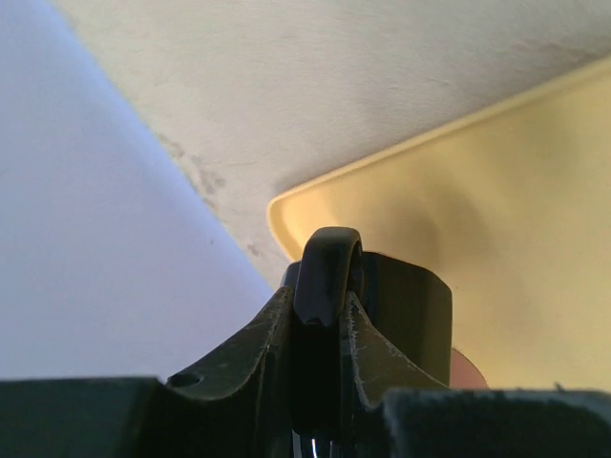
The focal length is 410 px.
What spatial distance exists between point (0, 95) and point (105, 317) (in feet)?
0.623

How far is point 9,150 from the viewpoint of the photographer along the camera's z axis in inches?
13.12

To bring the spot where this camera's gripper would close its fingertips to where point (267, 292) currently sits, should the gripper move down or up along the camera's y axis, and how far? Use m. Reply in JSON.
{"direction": "down", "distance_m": 0.037}

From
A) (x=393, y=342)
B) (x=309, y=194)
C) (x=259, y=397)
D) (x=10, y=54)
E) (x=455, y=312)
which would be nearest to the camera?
(x=259, y=397)

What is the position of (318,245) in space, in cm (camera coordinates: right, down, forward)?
(0.4, 0.5, 13.2)

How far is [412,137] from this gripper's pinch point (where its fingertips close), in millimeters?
89

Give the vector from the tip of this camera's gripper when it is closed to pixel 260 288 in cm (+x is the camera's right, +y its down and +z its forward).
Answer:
(-4.9, 3.4, 26.5)

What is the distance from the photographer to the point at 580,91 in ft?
0.427

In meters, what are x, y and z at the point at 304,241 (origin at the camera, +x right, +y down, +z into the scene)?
(0.000, 0.009, 0.298)

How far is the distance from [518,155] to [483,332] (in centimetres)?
11.9

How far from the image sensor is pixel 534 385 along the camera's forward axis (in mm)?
230

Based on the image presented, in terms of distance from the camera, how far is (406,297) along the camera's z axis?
149 mm

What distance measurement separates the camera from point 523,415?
0.099 feet

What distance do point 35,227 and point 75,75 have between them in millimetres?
132

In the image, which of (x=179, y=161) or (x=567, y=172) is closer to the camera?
(x=567, y=172)

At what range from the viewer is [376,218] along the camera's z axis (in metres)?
0.234

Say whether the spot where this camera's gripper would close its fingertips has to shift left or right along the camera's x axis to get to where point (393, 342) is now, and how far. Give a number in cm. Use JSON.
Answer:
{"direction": "right", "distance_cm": 2.6}

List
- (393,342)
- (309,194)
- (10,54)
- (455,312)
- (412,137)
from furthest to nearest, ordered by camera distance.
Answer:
(10,54) > (309,194) > (455,312) > (412,137) > (393,342)

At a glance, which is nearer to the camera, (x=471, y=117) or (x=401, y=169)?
(x=471, y=117)

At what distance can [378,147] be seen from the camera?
20.5 cm

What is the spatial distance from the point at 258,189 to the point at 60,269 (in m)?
0.177

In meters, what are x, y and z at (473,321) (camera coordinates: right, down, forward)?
(0.099, 0.054, 0.232)

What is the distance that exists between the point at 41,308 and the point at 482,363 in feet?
1.070

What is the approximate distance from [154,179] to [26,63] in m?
0.129

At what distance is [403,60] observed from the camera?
0.557 feet

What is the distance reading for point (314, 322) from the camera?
113 millimetres

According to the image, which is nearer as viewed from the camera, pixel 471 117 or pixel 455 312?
pixel 471 117
